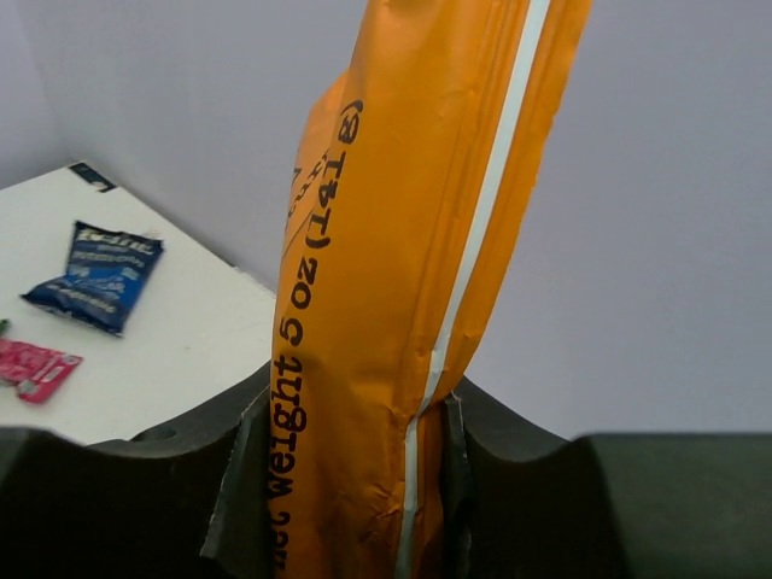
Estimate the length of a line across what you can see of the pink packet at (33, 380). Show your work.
Physical size ≈ 7.5 cm
Opposite edges: (29, 401), (41, 348)
Size in pixels = sqrt((41 - 29)^2 + (401 - 348)^2) = 54 px
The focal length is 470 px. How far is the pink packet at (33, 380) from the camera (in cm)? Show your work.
Distance = focal length * physical size / size in pixels = 470 * 7.5 / 54 = 65.3 cm
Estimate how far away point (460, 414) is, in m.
0.087
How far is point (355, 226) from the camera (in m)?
0.074
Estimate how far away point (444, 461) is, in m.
0.083
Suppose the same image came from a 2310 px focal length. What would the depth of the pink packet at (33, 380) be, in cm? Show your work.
Distance = focal length * physical size / size in pixels = 2310 * 7.5 / 54 = 320.8 cm
